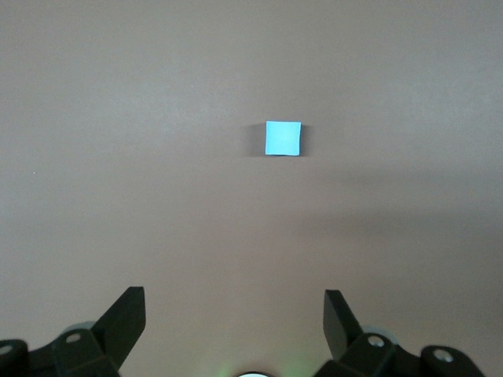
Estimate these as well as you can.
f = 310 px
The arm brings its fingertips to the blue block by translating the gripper 59 mm right, 132 mm up and 390 mm forward.
